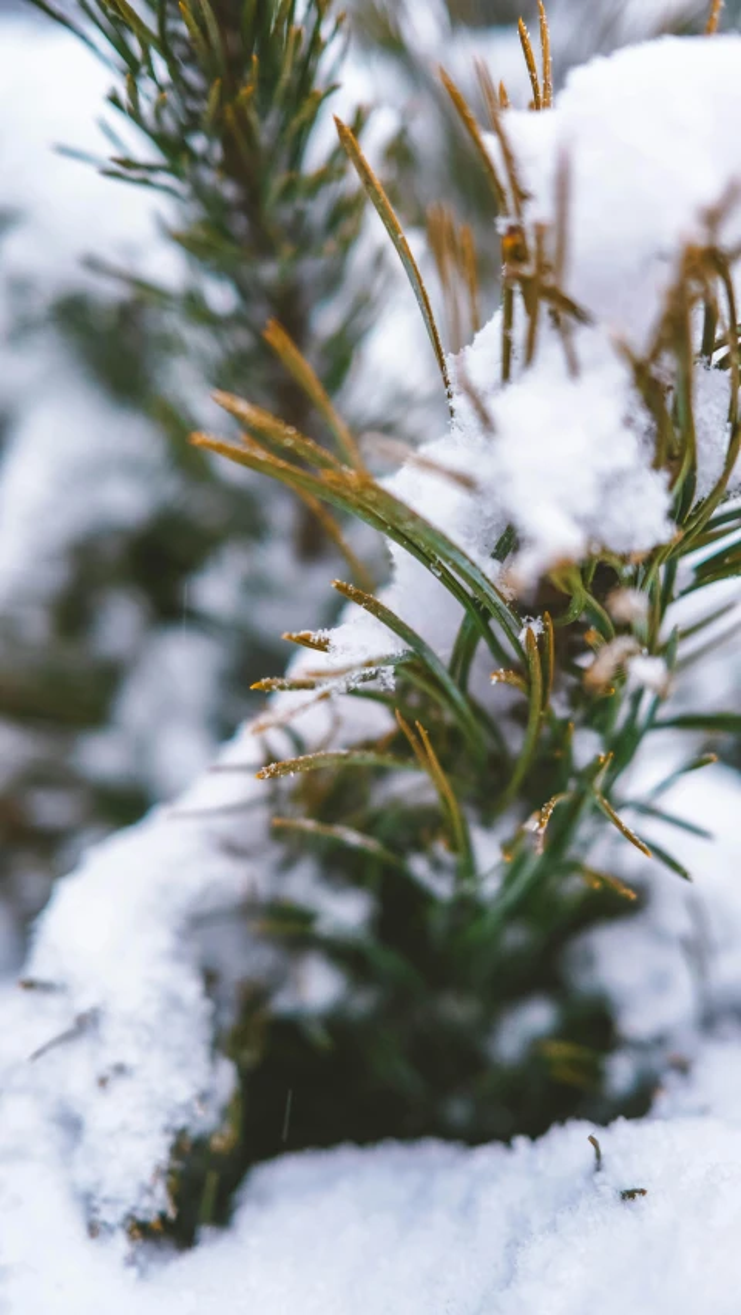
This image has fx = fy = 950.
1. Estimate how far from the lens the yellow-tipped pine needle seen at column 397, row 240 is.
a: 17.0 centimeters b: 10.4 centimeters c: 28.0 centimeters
b
